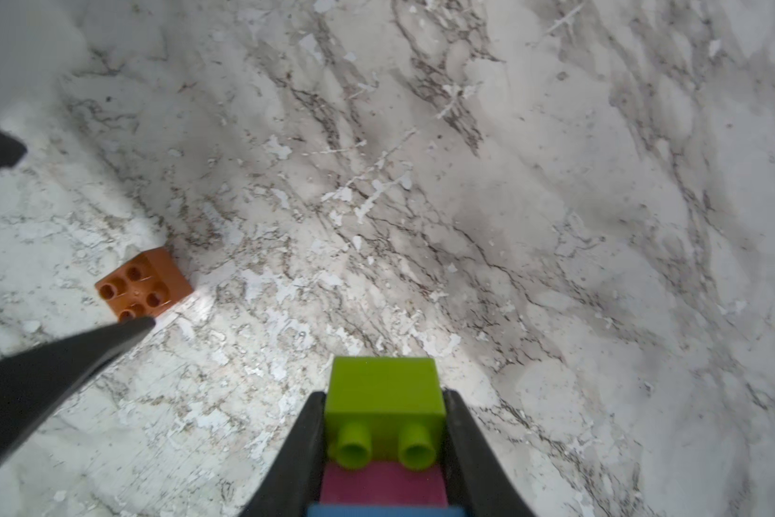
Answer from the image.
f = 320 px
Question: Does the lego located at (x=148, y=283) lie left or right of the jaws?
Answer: Left

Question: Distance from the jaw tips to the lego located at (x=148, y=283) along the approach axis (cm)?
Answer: 7.7 centimetres

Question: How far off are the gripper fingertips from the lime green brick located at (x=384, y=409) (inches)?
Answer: 0.7 inches

